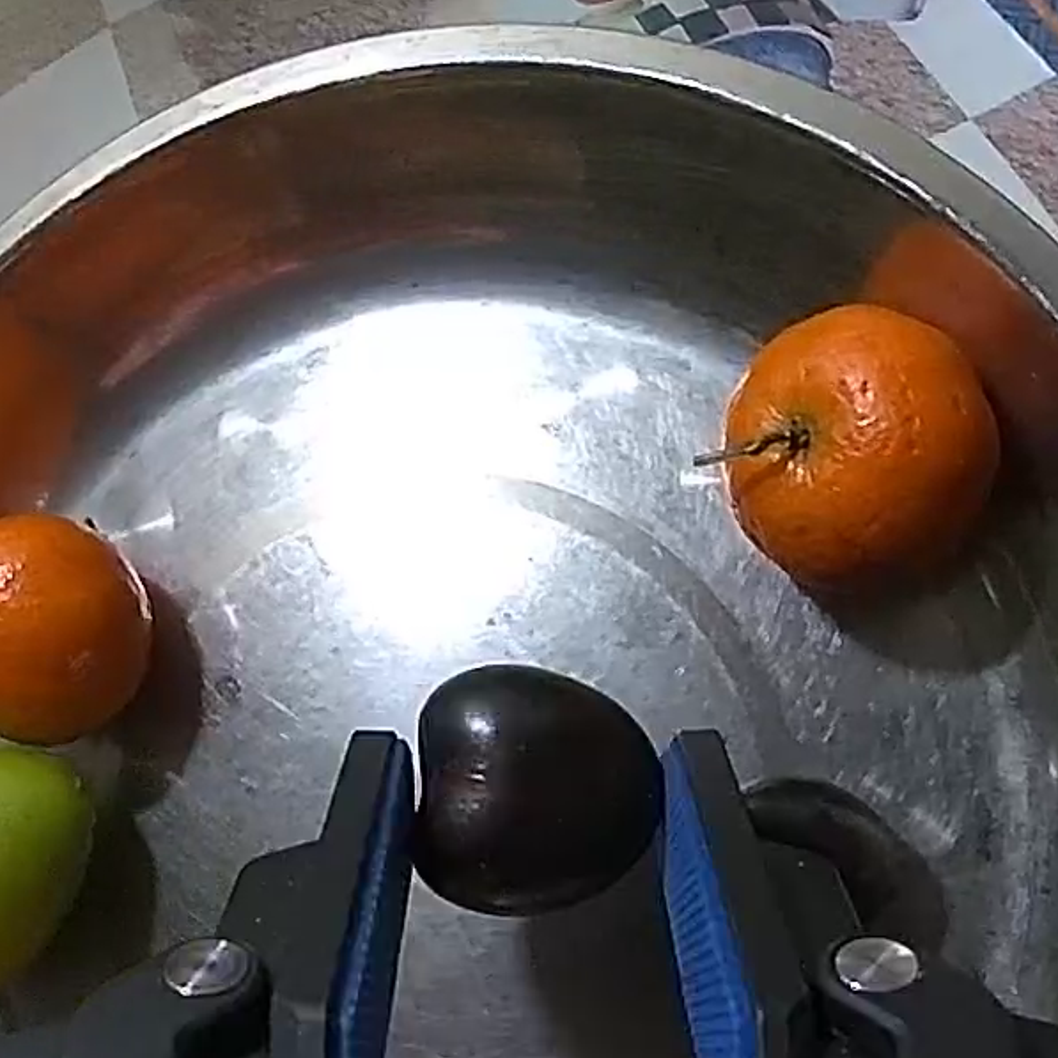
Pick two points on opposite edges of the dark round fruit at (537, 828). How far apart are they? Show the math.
Actual size ≈ 2.8 cm
Endpoints: (536, 916), (541, 669)
Apparent size = √((541 − 536)² + (916 − 669)²) = 247 px
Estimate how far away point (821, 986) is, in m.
0.08
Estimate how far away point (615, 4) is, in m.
0.19
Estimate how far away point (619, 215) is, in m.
0.16
